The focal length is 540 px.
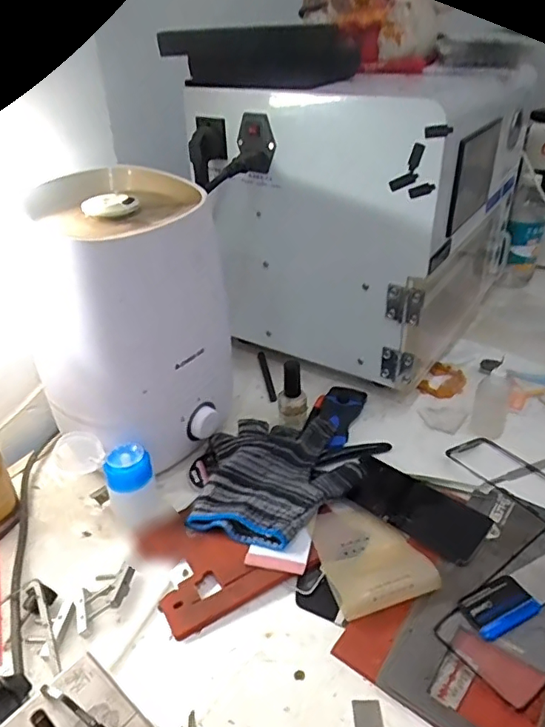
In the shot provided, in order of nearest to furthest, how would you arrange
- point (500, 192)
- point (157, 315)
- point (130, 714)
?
point (130, 714) < point (157, 315) < point (500, 192)

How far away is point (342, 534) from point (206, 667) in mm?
153

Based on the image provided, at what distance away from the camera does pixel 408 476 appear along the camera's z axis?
527mm

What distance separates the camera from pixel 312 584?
443 mm

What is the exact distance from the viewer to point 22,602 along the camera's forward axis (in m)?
0.420

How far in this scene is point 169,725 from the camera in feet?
1.191

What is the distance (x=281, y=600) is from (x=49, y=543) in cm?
21.4

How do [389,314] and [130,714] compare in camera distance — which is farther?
[389,314]

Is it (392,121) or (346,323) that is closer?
(392,121)

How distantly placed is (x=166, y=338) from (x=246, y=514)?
169 mm

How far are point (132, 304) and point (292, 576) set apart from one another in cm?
25.7

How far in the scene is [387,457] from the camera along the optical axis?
21.77 inches

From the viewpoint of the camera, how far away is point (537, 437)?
57.9 cm

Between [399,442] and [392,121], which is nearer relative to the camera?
[392,121]

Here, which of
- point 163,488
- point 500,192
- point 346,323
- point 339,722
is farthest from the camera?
point 500,192

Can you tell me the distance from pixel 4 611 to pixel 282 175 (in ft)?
1.565

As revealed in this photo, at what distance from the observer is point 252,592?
1.427 feet

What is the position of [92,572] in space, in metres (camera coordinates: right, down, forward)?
(-0.151, 0.176, 0.454)

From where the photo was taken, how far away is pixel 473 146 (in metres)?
0.663

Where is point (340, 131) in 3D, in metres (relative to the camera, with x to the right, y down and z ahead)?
(0.066, -0.223, 0.520)

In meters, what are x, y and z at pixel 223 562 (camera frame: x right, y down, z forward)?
(-0.040, 0.166, 0.451)

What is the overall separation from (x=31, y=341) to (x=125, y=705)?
0.352 m

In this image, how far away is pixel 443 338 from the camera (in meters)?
0.741
